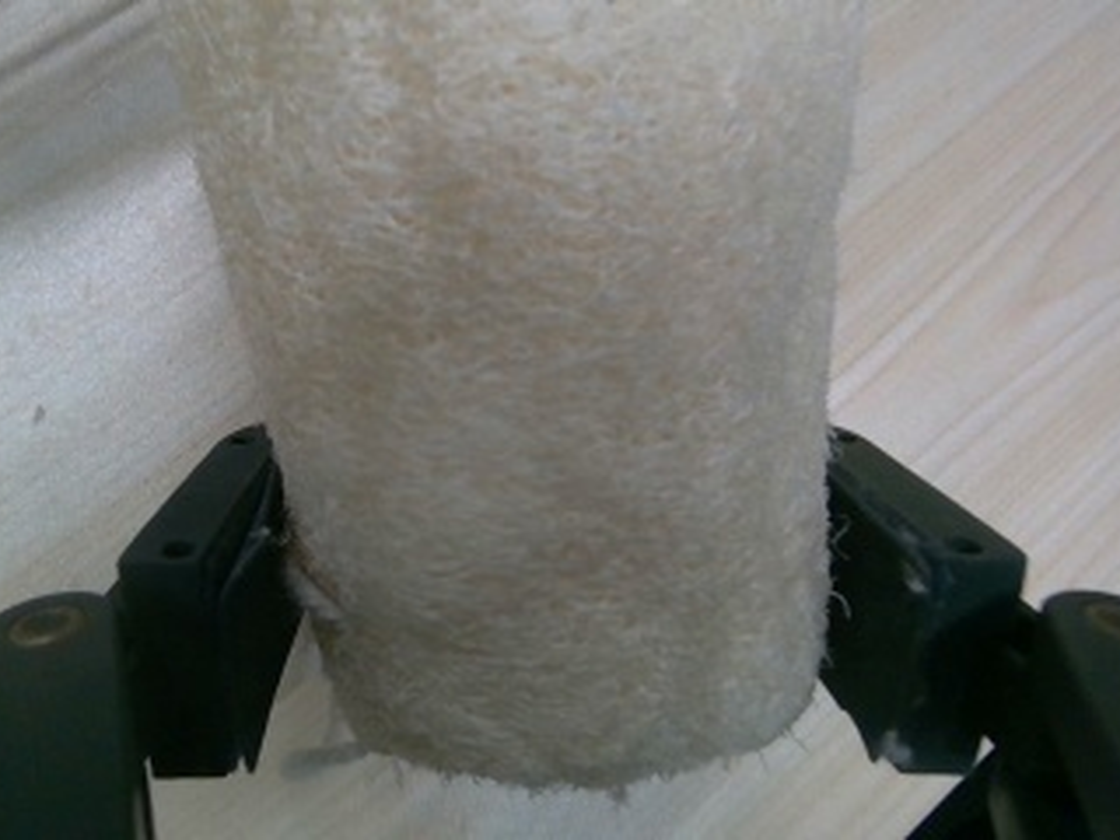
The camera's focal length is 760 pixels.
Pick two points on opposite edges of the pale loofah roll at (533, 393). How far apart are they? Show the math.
True size ≈ 4.8 cm
Opposite edges: (267, 393), (824, 393)
Apparent size = 824 - 267 = 557 px
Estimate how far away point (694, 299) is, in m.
0.053
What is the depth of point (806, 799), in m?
0.146
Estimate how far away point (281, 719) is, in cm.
11.7
